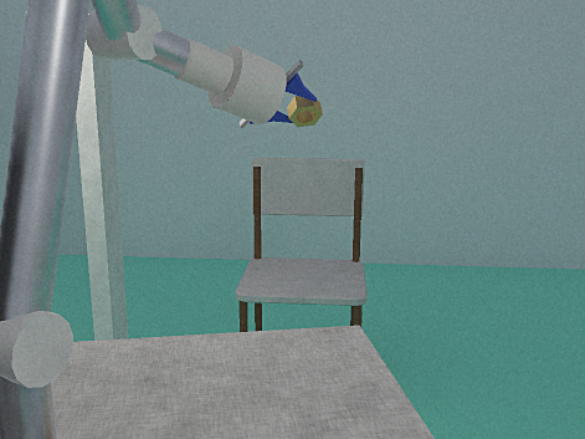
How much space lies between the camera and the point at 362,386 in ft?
2.669

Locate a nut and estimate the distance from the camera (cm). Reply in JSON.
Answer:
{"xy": [304, 111], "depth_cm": 85.4}

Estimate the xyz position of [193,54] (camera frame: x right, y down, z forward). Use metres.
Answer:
(-0.112, -0.185, 0.717)

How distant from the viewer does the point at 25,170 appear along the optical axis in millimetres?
457

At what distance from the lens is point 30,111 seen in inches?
18.00

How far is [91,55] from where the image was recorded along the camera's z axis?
1.962 metres

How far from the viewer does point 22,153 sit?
45.7 cm

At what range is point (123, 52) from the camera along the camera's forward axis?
2.216 ft

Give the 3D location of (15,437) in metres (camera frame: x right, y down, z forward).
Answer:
(-0.210, 0.164, 0.474)

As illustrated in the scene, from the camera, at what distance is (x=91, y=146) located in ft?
6.644

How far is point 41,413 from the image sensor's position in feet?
1.575
